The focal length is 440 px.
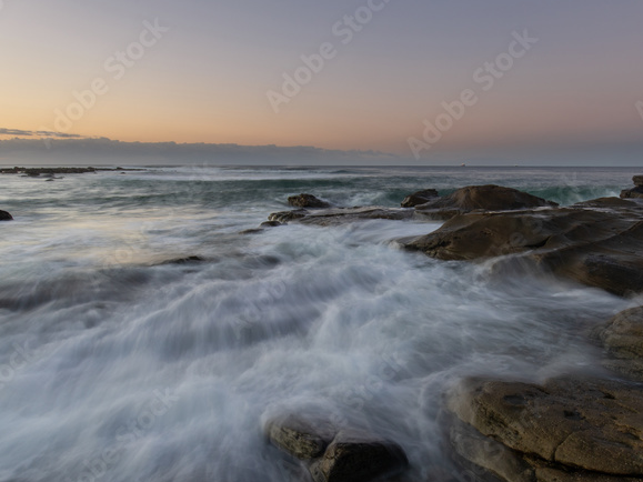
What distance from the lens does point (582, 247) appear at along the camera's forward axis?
8.05 metres

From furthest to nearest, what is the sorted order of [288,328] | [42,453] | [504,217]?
[504,217] > [288,328] > [42,453]

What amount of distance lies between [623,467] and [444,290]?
5.50 metres

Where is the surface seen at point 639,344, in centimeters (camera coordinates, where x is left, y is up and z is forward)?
(-361, -118, 444)

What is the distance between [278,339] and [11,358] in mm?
3293

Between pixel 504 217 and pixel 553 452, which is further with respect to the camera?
pixel 504 217

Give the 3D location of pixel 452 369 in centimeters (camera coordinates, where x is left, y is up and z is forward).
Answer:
(-160, -157, 510)

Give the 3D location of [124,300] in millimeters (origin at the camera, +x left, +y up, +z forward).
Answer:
(3191, -1038, 8053)

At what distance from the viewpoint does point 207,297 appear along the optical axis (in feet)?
25.7

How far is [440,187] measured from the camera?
37.3 metres

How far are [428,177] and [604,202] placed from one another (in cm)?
3806

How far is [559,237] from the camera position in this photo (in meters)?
8.71

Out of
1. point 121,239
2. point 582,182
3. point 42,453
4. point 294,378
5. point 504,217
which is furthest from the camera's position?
point 582,182

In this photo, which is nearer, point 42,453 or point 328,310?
point 42,453

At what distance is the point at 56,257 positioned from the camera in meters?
10.9

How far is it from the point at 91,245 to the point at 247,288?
21.1 feet

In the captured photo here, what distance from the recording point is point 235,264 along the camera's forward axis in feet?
33.4

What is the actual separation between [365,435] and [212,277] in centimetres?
616

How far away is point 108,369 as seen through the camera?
6.08 m

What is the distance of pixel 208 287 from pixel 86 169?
236ft

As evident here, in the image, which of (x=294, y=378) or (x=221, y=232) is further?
(x=221, y=232)

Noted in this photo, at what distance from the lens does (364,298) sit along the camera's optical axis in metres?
8.08

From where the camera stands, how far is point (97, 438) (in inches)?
184
